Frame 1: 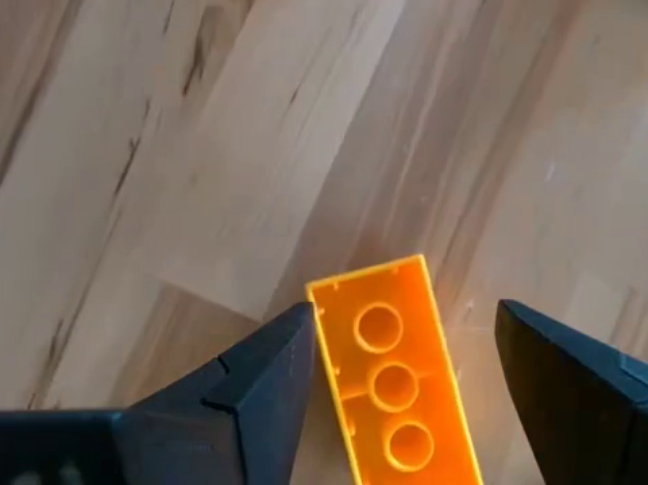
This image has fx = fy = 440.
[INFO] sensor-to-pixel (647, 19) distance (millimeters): 139
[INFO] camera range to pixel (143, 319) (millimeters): 138
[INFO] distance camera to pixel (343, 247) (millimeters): 137
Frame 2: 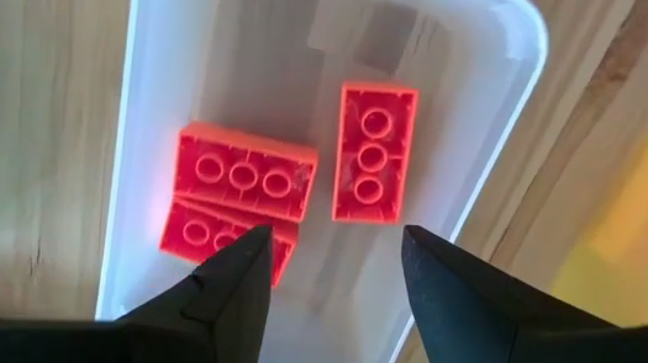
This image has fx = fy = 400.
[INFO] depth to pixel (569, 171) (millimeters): 213
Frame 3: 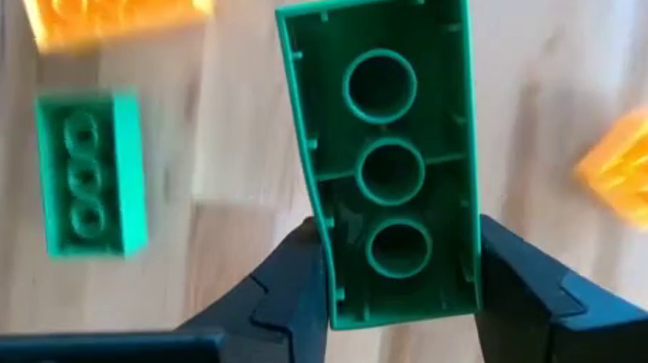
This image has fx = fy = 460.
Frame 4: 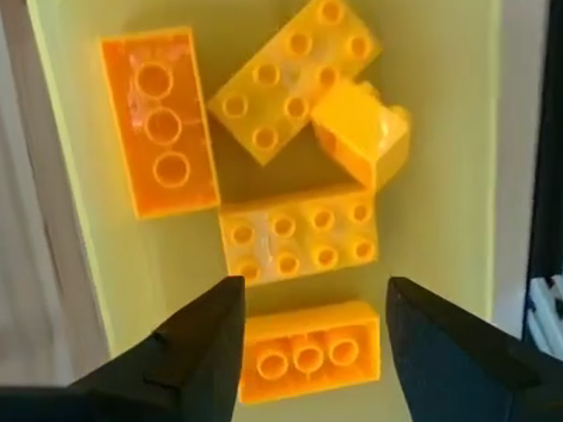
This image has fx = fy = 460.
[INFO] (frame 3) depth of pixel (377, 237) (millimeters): 93
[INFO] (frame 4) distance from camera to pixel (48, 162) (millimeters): 186
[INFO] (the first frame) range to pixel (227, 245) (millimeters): 138
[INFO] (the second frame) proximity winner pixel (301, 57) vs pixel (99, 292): pixel (301, 57)
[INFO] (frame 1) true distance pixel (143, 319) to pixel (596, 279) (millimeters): 144
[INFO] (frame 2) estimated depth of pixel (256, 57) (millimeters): 191
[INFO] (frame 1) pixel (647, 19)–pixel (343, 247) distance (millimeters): 131
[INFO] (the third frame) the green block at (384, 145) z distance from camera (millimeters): 88
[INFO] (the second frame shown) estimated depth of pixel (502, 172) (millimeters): 213
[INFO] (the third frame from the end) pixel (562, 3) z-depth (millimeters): 182
